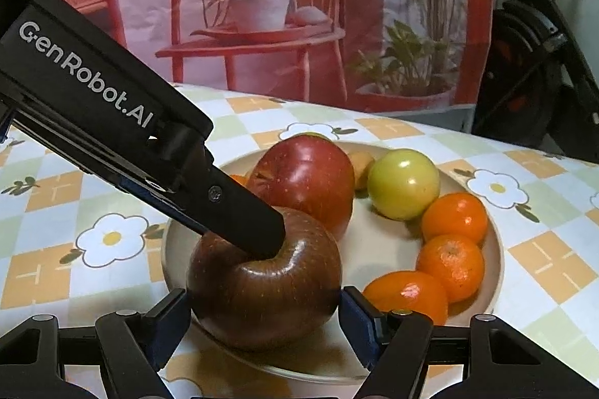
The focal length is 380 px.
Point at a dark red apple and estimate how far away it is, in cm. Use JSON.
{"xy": [252, 305], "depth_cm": 11.9}
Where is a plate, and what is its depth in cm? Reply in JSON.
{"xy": [377, 244], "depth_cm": 22.7}
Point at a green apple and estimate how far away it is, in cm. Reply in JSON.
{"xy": [402, 182], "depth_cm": 22.1}
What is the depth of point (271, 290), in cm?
11.9
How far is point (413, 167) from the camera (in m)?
0.22
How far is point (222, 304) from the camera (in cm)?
12.2
